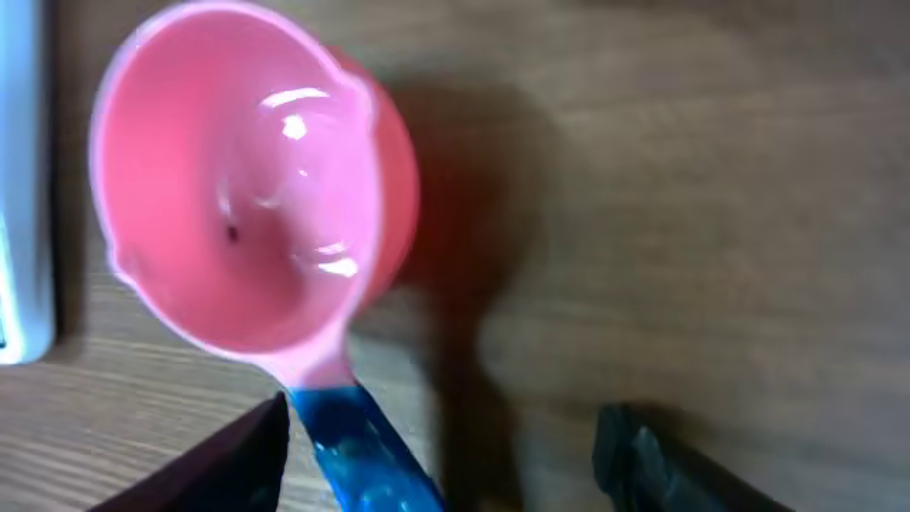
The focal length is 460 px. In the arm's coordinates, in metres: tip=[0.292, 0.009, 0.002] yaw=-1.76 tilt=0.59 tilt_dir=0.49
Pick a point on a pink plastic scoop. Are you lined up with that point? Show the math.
Pink plastic scoop: pixel (258, 198)
Where the gripper would land: (479, 400)
Gap right in the image ≈ -0.061 m
Gap up in the image ≈ 0.051 m
Image right, in the arm's axes = (cos(yaw), sin(yaw)) = (cos(-1.76), sin(-1.76)) = (-0.188, -0.982)
Image up, in the arm's axes = (-sin(yaw), cos(yaw)) = (0.982, -0.188)
Move = gap right × image right + gap up × image up = -0.061 × (-0.188, -0.982) + 0.051 × (0.982, -0.188) = (0.062, 0.050) m
Goal = tip + move = (0.292, 0.009) + (0.062, 0.050) = (0.354, 0.059) m
Distance to move = √(0.062² + 0.050²) = 0.080 m
Lined up (within 0.02 m)? 0.080 ≥ 0.02, so no
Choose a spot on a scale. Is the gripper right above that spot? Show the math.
Scale: pixel (26, 258)
Where the gripper would land: (479, 400)
Gap right in the image ≈ -0.179 m
Gap up in the image ≈ 0.034 m
Image right, in the arm's axes = (cos(yaw), sin(yaw)) = (cos(-1.76), sin(-1.76)) = (-0.188, -0.982)
Image up, in the arm's axes = (-sin(yaw), cos(yaw)) = (0.982, -0.188)
Move = gap right × image right + gap up × image up = -0.179 × (-0.188, -0.982) + 0.034 × (0.982, -0.188) = (0.067, 0.169) m
Goal = tip + move = (0.292, 0.009) + (0.067, 0.169) = (0.359, 0.178) m
Distance to move = √(0.067² + 0.169²) = 0.182 m
Lined up (within 0.02 m)? 0.182 ≥ 0.02, so no
